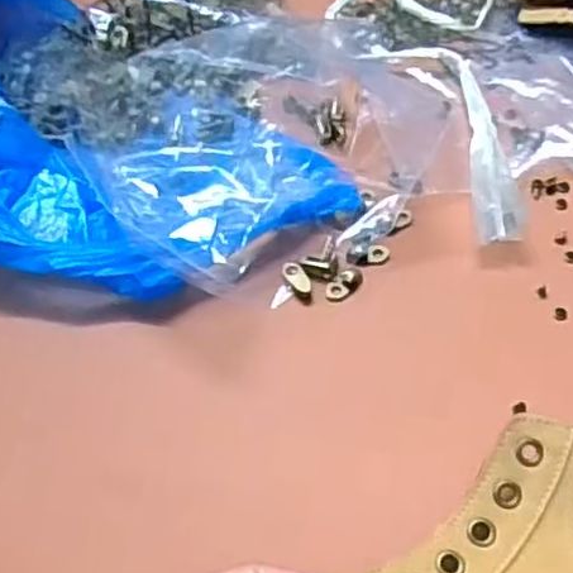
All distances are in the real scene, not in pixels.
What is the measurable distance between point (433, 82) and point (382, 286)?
0.428 feet

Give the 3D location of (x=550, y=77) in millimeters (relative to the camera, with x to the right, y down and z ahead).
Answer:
(134, -104, 409)

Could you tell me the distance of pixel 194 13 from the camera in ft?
1.39

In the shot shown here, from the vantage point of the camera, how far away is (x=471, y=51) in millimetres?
425

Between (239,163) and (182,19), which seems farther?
(182,19)

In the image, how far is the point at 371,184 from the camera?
37.1cm

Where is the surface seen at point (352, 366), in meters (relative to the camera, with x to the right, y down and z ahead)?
(0.028, 0.034, 0.332)

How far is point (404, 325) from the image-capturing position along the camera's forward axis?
33.3 centimetres

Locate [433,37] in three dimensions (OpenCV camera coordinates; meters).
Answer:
(0.080, -0.133, 0.440)

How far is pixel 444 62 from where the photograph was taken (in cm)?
41.9

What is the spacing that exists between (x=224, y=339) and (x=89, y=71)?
181mm

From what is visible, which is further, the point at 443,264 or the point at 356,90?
the point at 356,90

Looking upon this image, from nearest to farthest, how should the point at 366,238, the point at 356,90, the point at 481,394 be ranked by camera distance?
1. the point at 481,394
2. the point at 366,238
3. the point at 356,90

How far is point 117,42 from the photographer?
432 mm

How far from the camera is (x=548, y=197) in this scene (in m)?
0.36

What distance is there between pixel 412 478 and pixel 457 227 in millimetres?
113

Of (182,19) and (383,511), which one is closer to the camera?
(383,511)

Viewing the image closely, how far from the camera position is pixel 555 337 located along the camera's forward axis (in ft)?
1.05

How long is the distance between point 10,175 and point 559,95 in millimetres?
266

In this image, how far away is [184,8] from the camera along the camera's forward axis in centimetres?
42.6

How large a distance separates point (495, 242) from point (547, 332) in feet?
0.15

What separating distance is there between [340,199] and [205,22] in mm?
134

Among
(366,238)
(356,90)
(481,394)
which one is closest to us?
(481,394)
